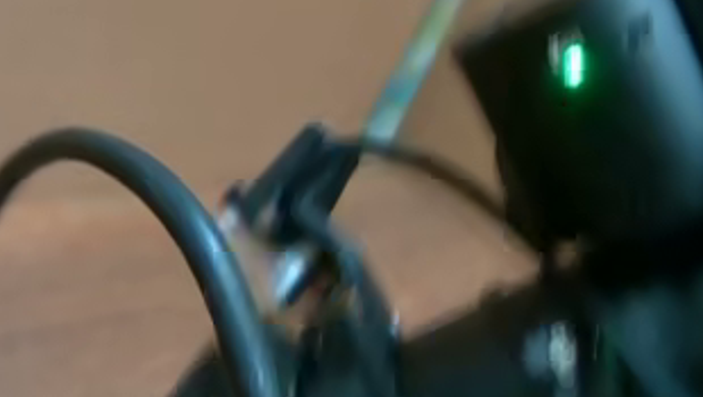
Who's closer to the camera, the green light at 574,64 or the point at 48,307?
A. the point at 48,307 B. the green light at 574,64
B
Need depth of the cardboard wall at 14,1 from the camera.
A. 21.4 inches B. 43.0 inches
A
Give me the direct distance from the cardboard wall at 14,1 to the green light at 574,64.
A. 19.7 inches B. 10.9 inches
A
What's the camera depth reading for the point at 339,41?
A. 20.3 inches B. 11.9 inches C. 34.4 inches D. 58.4 inches
C
Need to know if the point at 531,361 is further from the camera than the point at 400,128.
A. Yes B. No
B
Q: distance between the point at 531,361 and the point at 681,275?
A. 3.1 inches B. 1.6 inches C. 6.0 inches D. 0.9 inches
B
which one is more distant the point at 681,275 or the point at 416,178
A. the point at 681,275 B. the point at 416,178
B
Give me the direct distance from the point at 611,105 to the point at 339,41.
A. 28.6 inches B. 16.5 inches
A
